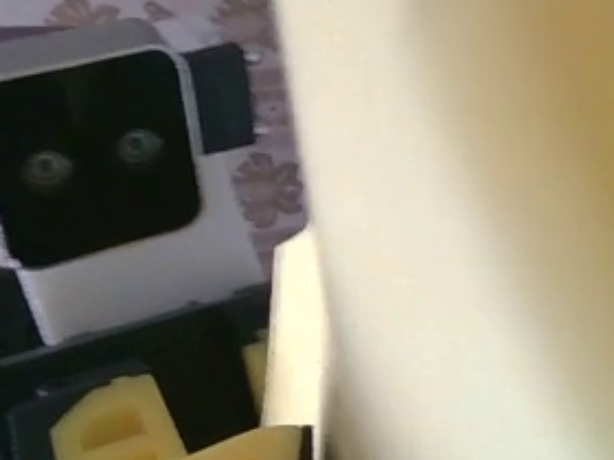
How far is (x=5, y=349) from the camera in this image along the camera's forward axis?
246 millimetres

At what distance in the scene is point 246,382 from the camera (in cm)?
18.8

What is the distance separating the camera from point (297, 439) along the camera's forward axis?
9.2cm

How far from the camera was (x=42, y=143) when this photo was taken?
6.73 inches

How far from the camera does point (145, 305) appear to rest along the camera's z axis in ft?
0.648

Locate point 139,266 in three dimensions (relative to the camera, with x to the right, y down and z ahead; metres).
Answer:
(-0.037, 0.008, 0.192)

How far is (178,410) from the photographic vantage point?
184mm

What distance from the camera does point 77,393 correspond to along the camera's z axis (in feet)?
0.538

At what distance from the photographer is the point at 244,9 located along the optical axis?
666mm

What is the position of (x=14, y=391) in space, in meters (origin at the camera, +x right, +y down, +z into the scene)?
(-0.058, 0.032, 0.176)

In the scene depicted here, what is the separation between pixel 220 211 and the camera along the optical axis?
193 millimetres
